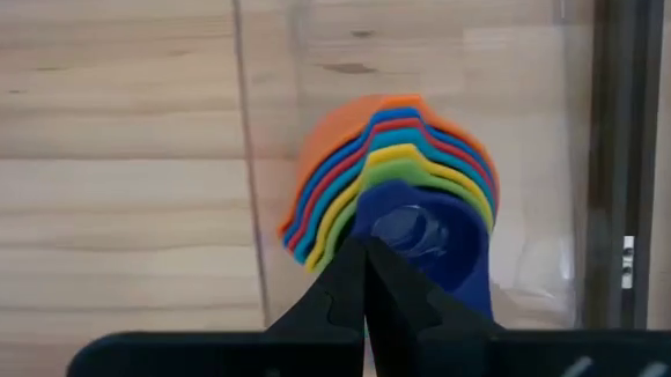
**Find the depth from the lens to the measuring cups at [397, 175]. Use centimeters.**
About 13.1 cm

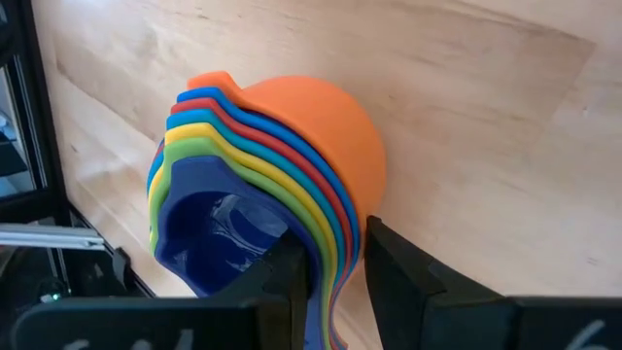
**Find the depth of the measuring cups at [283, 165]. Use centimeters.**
About 8.4 cm

